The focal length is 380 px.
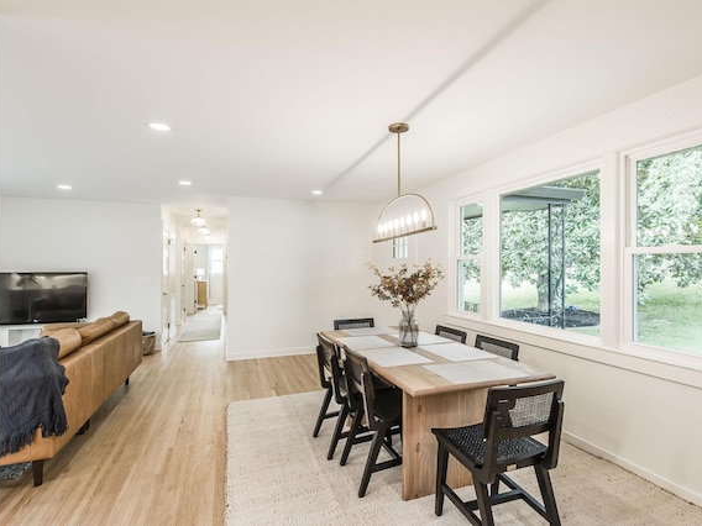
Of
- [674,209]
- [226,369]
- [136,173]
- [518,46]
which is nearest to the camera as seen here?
[518,46]

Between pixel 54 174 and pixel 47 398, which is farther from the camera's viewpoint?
pixel 54 174

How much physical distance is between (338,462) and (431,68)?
8.41 feet

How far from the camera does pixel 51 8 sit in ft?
5.19

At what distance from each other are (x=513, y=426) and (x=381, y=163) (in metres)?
2.82

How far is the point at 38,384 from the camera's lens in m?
2.39

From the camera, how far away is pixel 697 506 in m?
2.02

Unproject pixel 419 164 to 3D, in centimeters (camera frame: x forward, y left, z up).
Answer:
(388, -72, 102)

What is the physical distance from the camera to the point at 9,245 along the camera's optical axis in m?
5.71

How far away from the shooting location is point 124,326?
423 centimetres

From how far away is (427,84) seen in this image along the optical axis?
216cm

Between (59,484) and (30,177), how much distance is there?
11.7 ft

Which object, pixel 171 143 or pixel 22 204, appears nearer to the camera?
pixel 171 143

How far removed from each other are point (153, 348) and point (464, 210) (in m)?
5.12

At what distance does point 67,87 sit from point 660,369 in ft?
12.8

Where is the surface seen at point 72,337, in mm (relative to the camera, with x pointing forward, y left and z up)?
(2962, 2099, -565)

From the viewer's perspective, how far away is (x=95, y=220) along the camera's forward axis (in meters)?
6.01

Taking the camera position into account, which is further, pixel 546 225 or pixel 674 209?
pixel 546 225

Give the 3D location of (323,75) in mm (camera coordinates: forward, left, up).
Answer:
(2095, 149, 1035)

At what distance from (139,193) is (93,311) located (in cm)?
212

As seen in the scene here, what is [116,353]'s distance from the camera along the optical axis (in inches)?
144

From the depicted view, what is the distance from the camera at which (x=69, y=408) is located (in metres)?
2.66

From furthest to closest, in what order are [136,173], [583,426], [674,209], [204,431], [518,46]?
1. [136,173]
2. [204,431]
3. [583,426]
4. [674,209]
5. [518,46]
